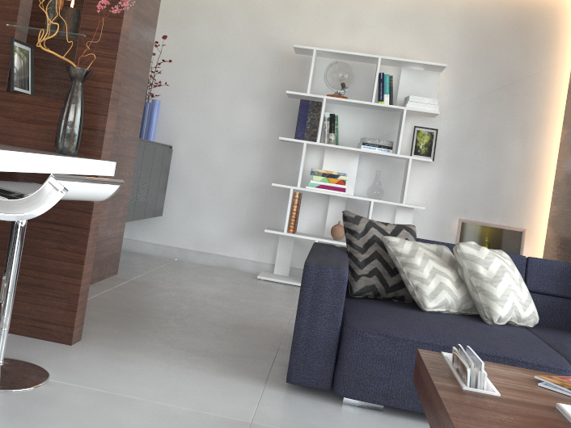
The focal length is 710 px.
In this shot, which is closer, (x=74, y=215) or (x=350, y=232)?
(x=74, y=215)

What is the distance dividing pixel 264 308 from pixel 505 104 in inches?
103

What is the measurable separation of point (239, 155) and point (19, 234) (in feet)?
11.5

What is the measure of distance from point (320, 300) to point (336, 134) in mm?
2909

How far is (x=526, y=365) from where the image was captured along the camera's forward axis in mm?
2656

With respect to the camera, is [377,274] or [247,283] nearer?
[377,274]

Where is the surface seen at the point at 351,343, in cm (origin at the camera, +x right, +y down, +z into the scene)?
(24, 48, 271)

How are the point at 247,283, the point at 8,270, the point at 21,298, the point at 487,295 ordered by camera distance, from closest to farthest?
the point at 8,270, the point at 21,298, the point at 487,295, the point at 247,283

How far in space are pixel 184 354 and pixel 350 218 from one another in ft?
3.27

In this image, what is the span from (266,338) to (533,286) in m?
1.30

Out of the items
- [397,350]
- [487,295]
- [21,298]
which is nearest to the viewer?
[397,350]

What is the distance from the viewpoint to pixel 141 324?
3444 mm

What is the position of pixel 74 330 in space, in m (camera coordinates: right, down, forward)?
(-0.85, 0.47, 2.88)

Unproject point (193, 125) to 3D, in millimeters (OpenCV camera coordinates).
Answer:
(-753, -726, 5793)

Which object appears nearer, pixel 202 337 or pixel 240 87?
pixel 202 337

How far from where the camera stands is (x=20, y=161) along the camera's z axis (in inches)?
80.8

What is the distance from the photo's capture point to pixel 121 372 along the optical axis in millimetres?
2651

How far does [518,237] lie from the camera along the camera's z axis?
5.63m

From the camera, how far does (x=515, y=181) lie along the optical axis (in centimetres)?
562

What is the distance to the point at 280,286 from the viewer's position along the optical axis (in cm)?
536

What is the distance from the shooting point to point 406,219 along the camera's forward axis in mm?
5661

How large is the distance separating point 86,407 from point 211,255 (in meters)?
3.58

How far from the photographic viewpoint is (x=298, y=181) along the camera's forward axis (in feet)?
17.8
